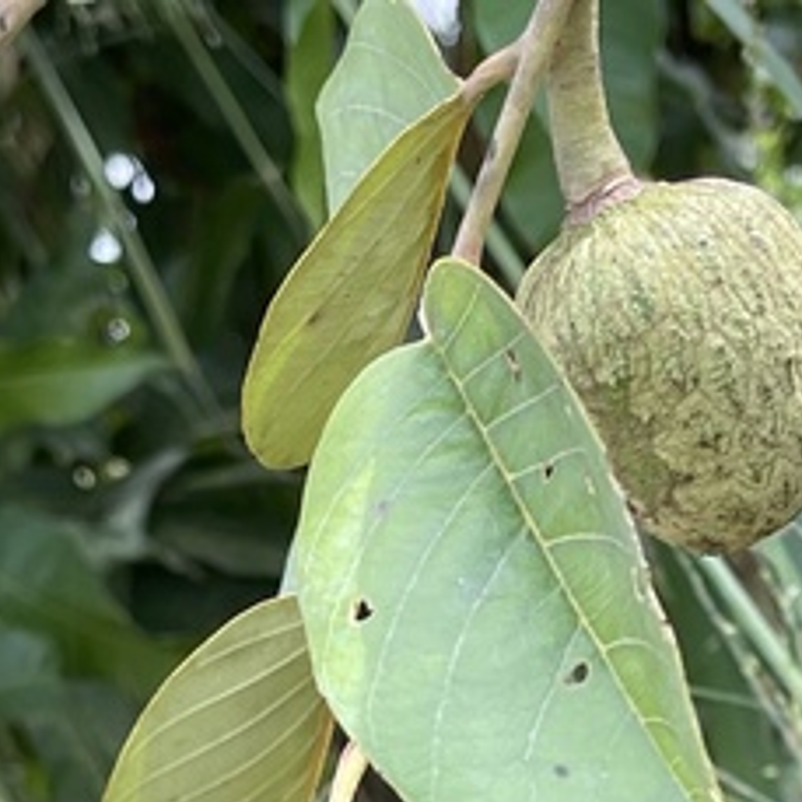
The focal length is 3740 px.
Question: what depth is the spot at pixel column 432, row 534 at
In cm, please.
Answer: 49.9

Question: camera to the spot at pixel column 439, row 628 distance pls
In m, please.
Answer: 0.486

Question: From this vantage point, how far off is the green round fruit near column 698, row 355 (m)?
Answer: 0.574

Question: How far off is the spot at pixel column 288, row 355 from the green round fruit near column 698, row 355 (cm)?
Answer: 6.4

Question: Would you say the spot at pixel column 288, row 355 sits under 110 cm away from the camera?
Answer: yes

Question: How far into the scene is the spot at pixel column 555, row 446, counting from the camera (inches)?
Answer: 19.7

